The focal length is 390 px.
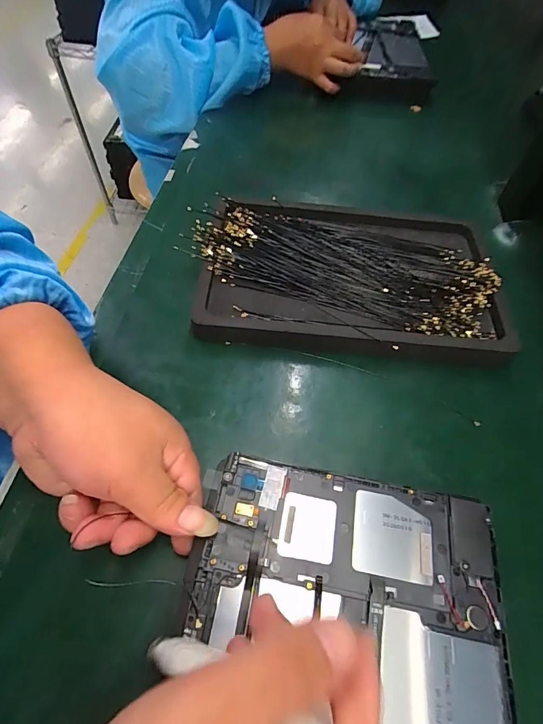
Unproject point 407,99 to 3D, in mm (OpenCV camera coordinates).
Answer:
(168, -324, 484)

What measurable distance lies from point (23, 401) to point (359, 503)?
0.18 metres

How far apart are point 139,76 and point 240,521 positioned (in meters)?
0.53

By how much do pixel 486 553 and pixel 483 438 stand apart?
0.281ft

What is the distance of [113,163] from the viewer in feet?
4.22

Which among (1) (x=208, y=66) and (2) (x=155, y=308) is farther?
(1) (x=208, y=66)

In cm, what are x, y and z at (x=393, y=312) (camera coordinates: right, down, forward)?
(9.4, -3.8, 30.2)

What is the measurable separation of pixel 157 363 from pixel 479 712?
0.26m

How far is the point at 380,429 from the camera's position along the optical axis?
0.27 m

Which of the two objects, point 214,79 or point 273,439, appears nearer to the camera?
point 273,439

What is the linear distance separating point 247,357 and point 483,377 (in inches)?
6.75

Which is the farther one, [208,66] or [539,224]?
[208,66]

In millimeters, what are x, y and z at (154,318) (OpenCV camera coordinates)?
(-92, -35, 308)

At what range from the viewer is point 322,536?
0.680 ft

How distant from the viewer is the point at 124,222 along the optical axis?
144.1cm

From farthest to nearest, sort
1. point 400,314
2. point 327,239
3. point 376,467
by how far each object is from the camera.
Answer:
point 327,239 → point 400,314 → point 376,467

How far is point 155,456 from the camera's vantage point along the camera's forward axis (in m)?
0.20

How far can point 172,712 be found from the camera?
0.11 metres

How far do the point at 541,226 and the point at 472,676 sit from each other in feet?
1.20

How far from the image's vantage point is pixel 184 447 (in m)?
0.21

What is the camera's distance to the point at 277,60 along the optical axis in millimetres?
492

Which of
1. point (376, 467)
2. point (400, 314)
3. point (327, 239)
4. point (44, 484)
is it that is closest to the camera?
point (44, 484)

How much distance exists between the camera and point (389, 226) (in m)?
0.36
